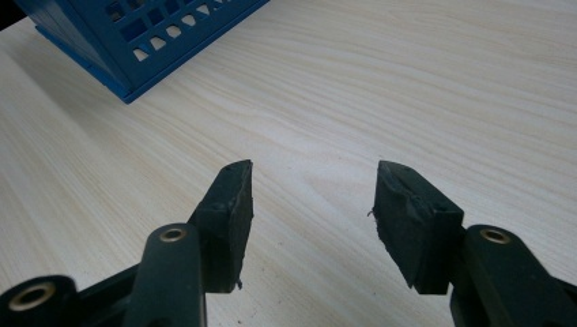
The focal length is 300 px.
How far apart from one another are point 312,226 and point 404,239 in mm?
94

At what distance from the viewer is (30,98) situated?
294 mm

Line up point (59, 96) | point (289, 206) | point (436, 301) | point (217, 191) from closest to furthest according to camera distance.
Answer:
point (217, 191) < point (436, 301) < point (289, 206) < point (59, 96)

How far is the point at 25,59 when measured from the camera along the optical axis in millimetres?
342

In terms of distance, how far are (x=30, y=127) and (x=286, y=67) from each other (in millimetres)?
239

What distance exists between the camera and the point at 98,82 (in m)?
0.291

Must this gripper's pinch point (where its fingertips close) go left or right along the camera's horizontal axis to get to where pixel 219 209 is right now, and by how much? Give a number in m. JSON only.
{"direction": "left", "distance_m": 0.025}

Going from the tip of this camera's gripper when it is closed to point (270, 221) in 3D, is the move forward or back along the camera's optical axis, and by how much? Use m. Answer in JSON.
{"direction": "forward", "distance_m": 0.064}

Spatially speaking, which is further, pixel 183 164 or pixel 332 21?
pixel 332 21

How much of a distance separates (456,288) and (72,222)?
228 millimetres

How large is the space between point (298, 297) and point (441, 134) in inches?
5.29

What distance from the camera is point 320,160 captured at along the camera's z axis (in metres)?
0.195

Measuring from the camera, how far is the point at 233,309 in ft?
0.497

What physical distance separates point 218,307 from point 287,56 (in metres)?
0.206

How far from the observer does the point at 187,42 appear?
0.922 feet

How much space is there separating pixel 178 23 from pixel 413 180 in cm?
26.3

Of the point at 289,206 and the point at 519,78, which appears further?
the point at 519,78

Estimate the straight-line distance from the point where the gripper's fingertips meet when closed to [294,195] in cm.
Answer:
7.2

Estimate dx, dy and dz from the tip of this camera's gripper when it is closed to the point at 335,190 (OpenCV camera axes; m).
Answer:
(0.020, 0.010, 0.068)

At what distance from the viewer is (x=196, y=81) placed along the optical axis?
0.265m

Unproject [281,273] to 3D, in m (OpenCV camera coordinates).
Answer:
(-0.004, 0.059, 0.158)

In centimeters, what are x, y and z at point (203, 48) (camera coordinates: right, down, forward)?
(-8.4, -11.4, 29.2)

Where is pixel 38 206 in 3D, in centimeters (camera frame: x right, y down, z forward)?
(-18.0, 3.1, 21.3)

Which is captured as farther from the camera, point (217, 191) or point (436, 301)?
point (436, 301)

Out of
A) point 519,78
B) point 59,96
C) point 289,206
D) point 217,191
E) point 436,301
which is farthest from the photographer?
point 59,96

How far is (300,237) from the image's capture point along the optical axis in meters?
0.167

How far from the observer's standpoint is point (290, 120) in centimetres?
21.9
